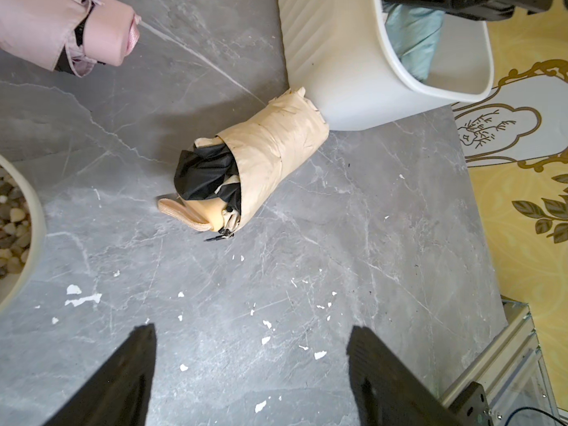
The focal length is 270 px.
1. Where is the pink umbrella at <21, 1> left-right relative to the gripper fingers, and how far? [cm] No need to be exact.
left by 14 cm
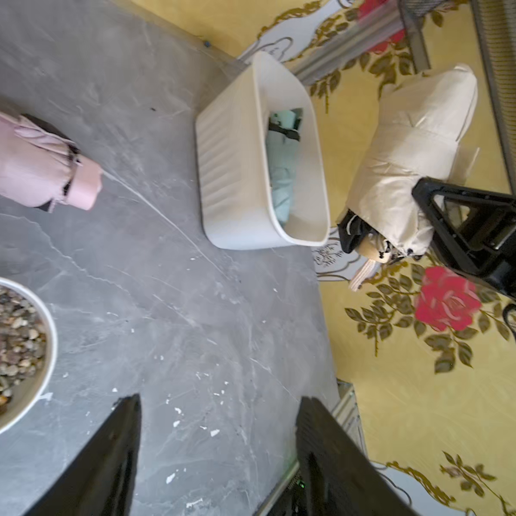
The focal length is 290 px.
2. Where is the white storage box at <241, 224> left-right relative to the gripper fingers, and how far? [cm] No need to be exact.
right by 3 cm
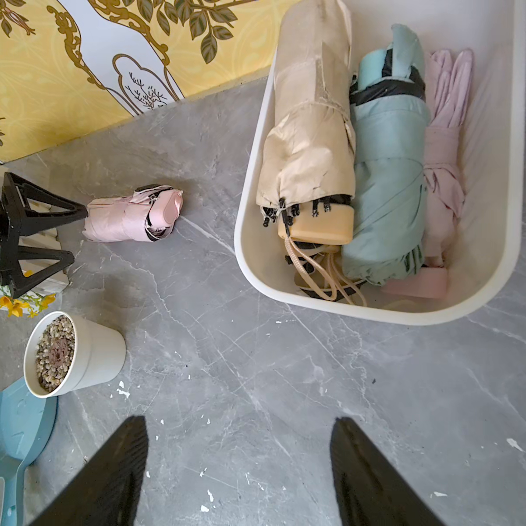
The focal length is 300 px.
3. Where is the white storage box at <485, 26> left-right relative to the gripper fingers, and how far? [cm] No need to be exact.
right by 18 cm
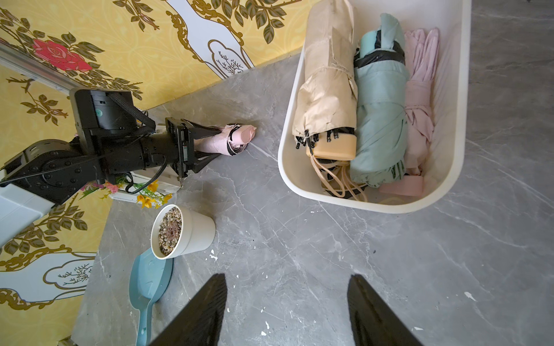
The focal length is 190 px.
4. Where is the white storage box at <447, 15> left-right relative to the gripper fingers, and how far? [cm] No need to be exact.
right by 17 cm
